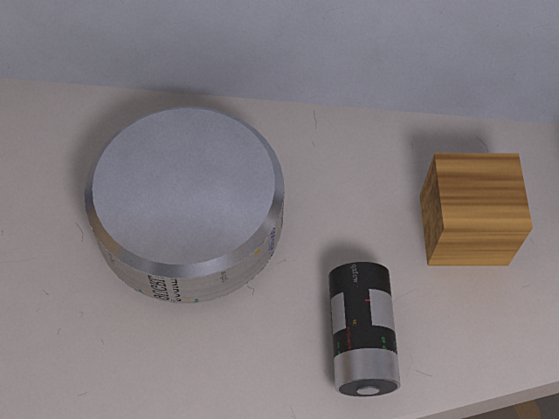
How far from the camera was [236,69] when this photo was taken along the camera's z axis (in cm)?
38.1

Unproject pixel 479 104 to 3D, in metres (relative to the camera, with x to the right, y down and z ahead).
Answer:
(0.098, -0.052, 0.389)

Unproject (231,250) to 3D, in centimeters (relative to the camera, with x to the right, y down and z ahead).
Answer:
(-1.9, 1.7, 32.0)

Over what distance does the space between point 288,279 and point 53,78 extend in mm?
160

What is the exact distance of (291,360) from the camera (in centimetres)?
33.5

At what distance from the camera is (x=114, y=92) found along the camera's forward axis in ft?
1.31

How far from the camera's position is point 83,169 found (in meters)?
0.38

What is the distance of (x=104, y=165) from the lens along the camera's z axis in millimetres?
339

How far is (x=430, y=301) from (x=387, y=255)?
0.03 metres

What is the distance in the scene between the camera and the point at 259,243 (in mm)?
326

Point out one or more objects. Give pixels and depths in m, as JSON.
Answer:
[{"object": "block", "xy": [474, 209], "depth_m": 0.330}, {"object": "can", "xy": [186, 203], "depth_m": 0.331}]

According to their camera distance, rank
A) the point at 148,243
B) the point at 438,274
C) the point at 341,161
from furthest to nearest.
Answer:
the point at 341,161 → the point at 438,274 → the point at 148,243

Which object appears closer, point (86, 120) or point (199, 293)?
point (199, 293)

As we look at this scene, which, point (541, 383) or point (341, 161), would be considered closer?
point (541, 383)

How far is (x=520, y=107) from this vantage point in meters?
0.39

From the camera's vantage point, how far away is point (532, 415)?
101.1 centimetres

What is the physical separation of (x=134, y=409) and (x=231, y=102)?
15.9 centimetres

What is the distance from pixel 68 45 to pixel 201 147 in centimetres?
9.0
